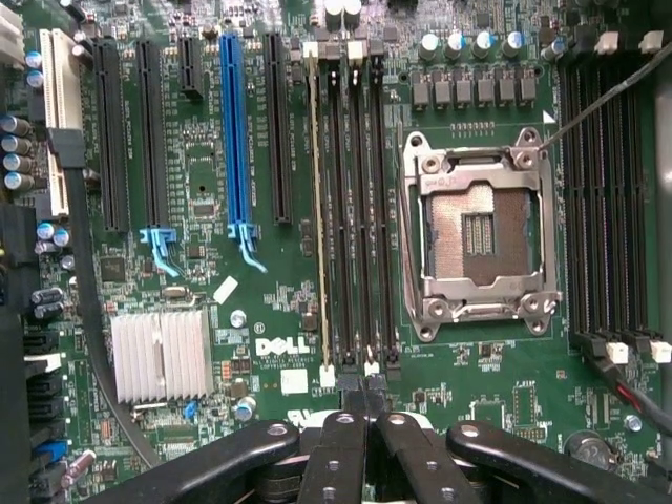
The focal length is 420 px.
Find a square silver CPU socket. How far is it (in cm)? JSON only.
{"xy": [480, 234], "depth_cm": 20.4}
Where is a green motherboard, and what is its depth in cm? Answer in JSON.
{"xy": [263, 159], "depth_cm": 20.5}
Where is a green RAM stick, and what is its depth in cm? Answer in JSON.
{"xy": [322, 209], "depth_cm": 20.4}
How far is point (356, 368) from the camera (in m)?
0.194
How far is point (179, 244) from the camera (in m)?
0.207
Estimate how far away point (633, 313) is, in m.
0.202
